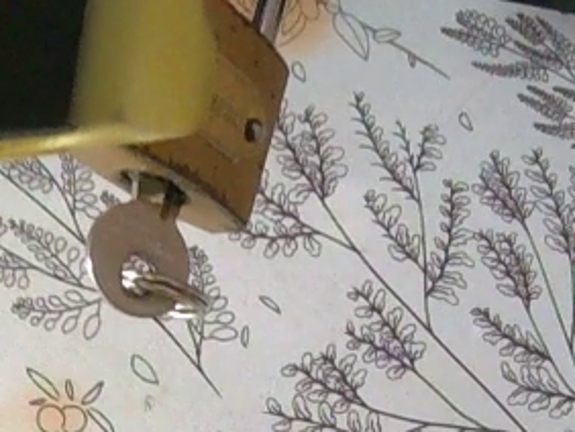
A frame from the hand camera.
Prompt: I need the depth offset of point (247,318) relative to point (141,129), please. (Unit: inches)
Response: 3.2 in

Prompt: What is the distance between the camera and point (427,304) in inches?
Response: 6.4 in

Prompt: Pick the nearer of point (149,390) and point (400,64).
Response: Point (149,390)

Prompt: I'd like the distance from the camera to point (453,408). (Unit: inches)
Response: 6.2 in

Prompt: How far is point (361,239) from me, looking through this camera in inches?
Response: 6.5 in

